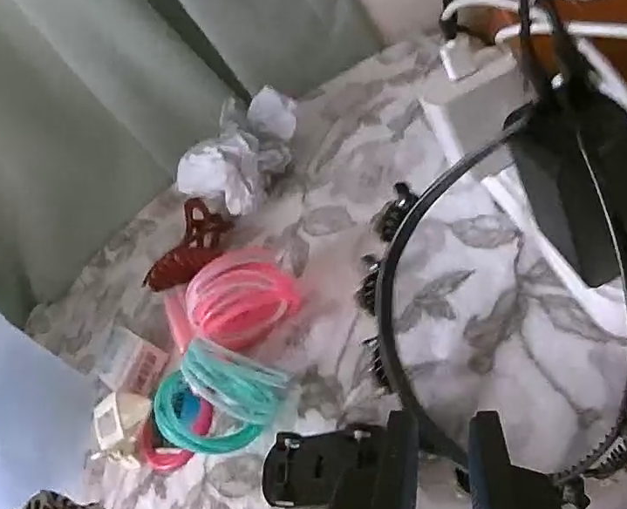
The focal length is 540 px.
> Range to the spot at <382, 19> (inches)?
18.3 inches, roughly.
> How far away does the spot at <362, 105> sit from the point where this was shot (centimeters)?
Roughly 43.2 centimeters.
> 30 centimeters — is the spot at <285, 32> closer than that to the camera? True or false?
false
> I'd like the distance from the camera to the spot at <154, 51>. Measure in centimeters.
Maybe 43.0 centimeters.
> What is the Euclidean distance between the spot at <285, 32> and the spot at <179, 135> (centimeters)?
I'd say 14.0 centimeters.
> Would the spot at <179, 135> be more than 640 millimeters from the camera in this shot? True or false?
false
